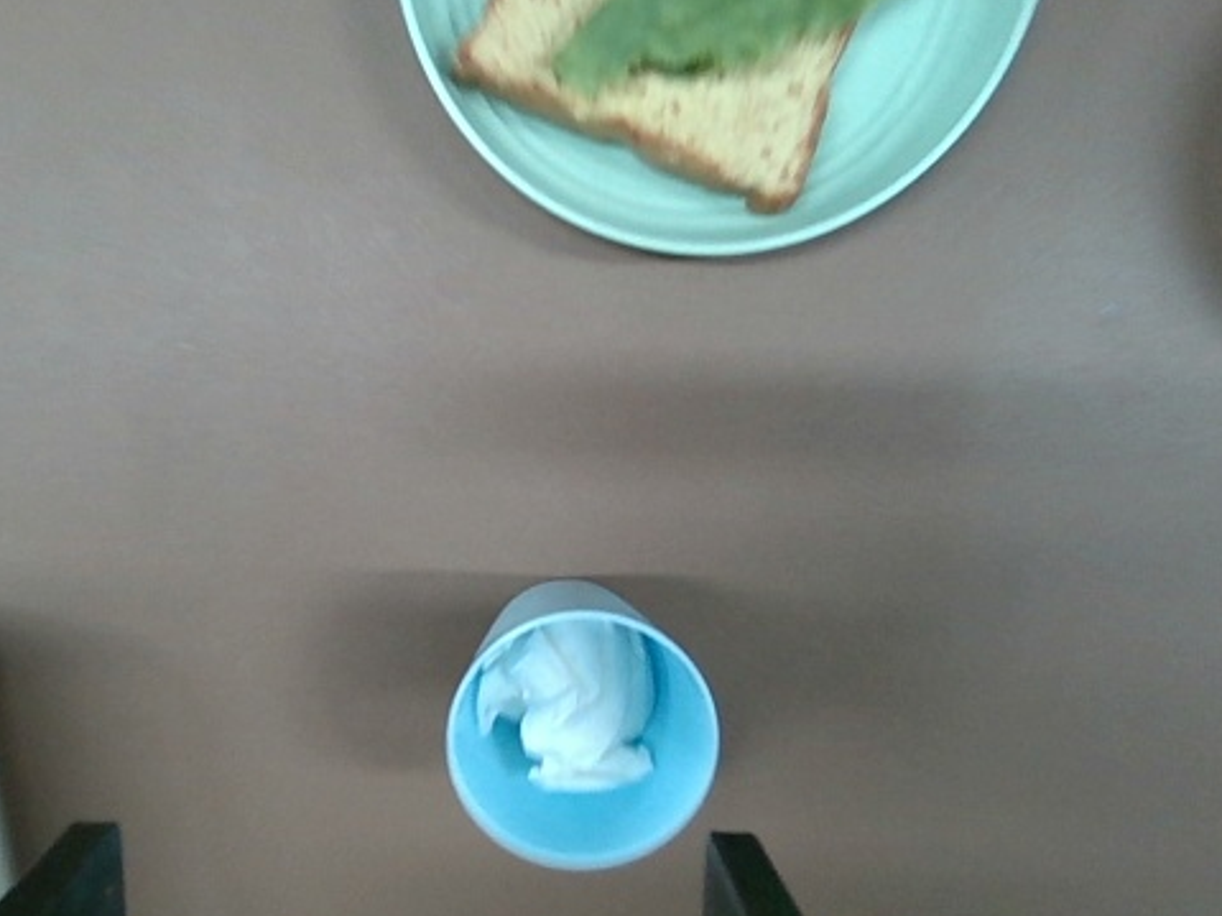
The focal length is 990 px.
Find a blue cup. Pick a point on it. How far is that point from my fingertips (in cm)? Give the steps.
Where the fingertips would meet: pixel (415, 884), depth ≈ 16.4 cm
Blue cup: pixel (603, 830), depth ≈ 30.2 cm
Ahead = object depth - fingertip depth = 30.2 - 16.4 = 13.8 cm
Right of the fingertips ≈ 4.9 cm
Down from the fingertips ≈ 3.5 cm
Straight-line distance = sqrt(ahead^2 + right^2 + down^2) = sqrt(13.8^2 + 4.9^2 + 3.5^2) = 15.1 cm
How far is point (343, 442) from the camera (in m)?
0.350
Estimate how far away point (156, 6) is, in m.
0.328
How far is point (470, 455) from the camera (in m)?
0.350
